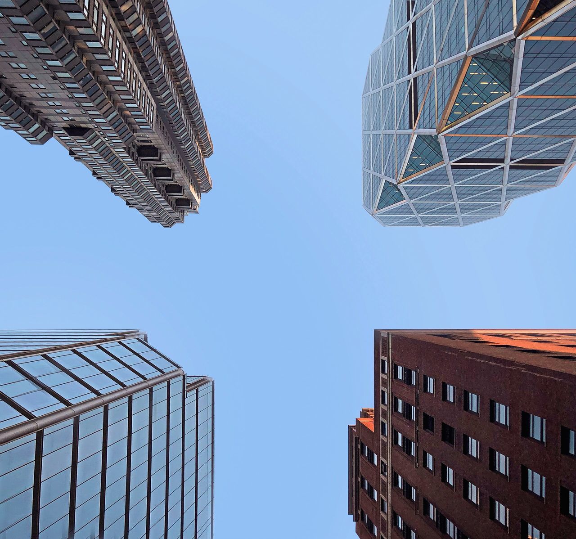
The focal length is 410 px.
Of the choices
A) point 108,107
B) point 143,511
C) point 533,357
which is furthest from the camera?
point 108,107

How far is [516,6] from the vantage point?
4784cm

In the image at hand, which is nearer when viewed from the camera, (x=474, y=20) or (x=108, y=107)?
(x=474, y=20)

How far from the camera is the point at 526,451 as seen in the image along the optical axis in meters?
24.1

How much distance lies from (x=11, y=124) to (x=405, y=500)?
85.8m

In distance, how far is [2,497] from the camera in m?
19.9

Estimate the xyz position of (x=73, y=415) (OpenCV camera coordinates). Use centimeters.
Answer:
(-1326, 904, 2509)

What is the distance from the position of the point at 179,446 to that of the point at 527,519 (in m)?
31.6

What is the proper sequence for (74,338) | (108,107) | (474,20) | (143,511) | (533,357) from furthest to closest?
(108,107)
(474,20)
(74,338)
(143,511)
(533,357)

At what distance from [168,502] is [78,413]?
1953 centimetres

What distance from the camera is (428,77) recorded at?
72.0 metres

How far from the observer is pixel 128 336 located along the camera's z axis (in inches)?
1762

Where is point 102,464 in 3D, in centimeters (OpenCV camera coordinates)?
(-1308, 1374, 2864)

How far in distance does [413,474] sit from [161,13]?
84.7 m

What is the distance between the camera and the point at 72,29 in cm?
5141

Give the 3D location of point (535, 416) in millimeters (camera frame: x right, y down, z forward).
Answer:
(14557, 8650, 23938)

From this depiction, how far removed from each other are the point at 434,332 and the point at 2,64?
68465 mm

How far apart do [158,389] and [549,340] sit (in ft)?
130

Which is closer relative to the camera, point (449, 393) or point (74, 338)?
point (449, 393)

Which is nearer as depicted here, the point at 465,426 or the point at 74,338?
the point at 465,426

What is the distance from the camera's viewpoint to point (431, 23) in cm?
7000

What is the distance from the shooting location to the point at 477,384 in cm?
2984

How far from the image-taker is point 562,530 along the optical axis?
2066cm
